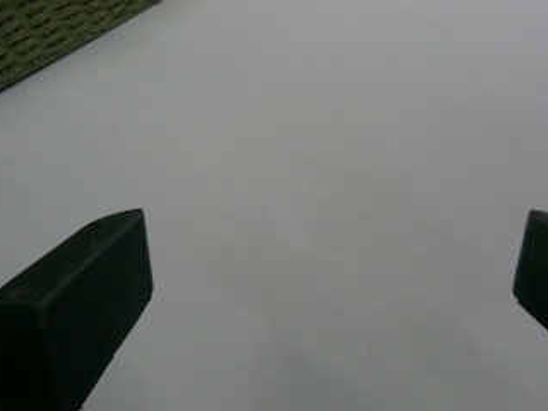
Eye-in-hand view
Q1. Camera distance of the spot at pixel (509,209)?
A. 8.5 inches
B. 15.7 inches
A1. A

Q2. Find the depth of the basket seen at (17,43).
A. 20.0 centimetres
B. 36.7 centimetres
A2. B

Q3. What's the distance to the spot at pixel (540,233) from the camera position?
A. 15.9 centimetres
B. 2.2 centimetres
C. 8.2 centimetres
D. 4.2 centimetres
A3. C

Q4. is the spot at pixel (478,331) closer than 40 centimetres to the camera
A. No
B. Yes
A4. B

